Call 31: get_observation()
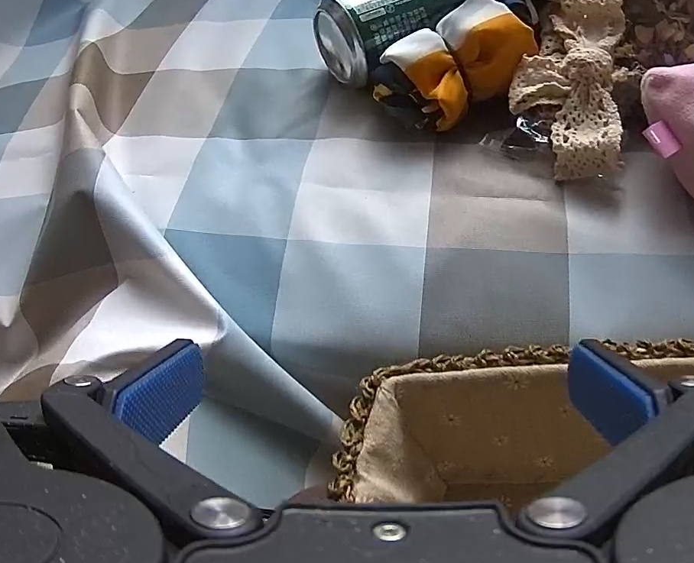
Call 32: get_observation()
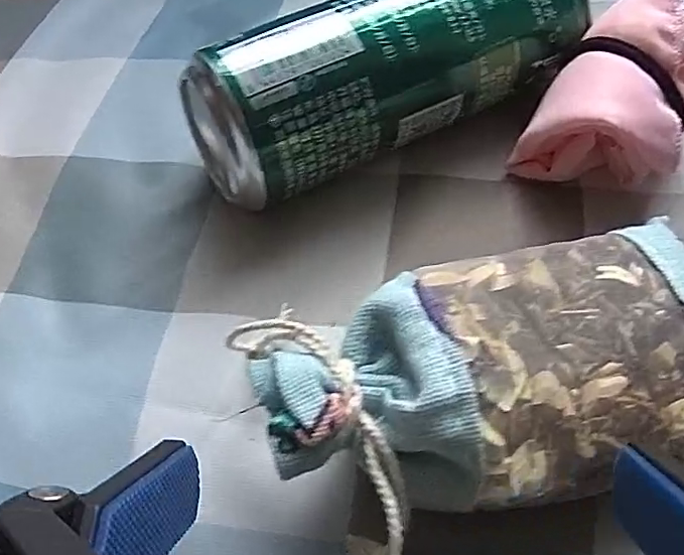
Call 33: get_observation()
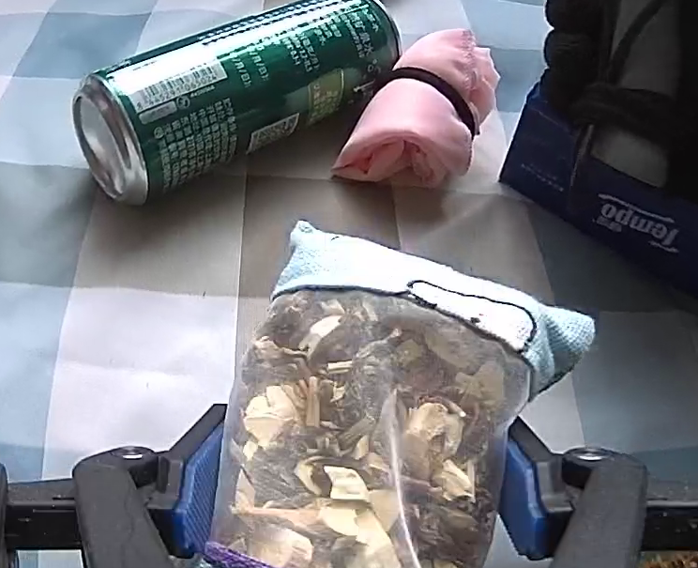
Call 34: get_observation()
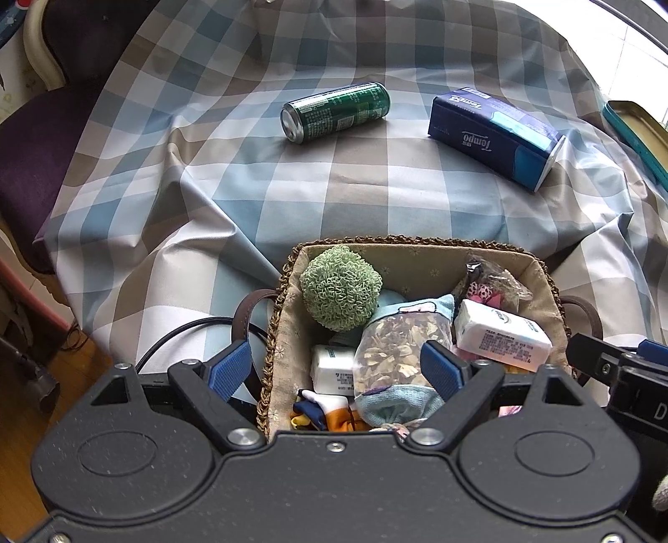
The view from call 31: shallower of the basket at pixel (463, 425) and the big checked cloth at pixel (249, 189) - The basket
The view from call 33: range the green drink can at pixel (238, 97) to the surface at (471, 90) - 10.2 centimetres
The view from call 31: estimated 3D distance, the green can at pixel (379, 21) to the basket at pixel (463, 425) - 20.1 centimetres
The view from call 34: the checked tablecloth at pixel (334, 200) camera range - 30.5 centimetres
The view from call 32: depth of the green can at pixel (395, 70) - 22.6 centimetres
